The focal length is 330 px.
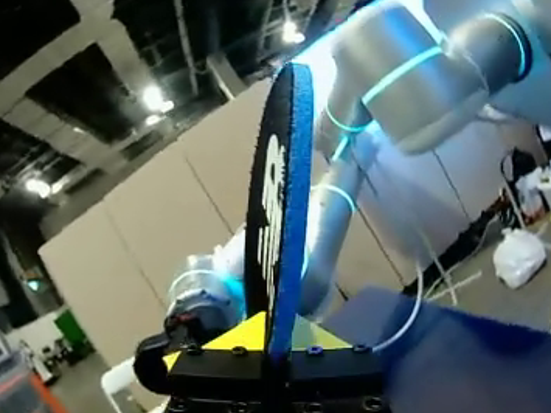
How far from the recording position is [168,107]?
6.80m

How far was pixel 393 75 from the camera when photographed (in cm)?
31.4

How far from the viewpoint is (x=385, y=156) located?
2292 mm

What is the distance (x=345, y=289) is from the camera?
2.21 meters

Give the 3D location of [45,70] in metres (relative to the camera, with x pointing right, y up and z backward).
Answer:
(-3.581, 2.036, -3.839)

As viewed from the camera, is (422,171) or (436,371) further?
(422,171)

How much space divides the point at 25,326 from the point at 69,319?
137.3cm

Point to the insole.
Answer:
(283, 197)

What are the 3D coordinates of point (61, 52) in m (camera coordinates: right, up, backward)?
(-3.244, 2.260, -3.752)

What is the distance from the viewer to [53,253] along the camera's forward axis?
217.7cm

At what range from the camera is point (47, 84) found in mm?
4310

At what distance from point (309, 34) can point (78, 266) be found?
720.2 centimetres

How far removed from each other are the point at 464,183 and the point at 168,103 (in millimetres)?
6211

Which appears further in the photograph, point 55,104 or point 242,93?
point 55,104

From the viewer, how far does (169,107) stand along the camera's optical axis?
6.90 metres

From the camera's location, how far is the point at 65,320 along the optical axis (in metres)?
5.70

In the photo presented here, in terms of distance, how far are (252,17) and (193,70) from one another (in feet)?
5.70
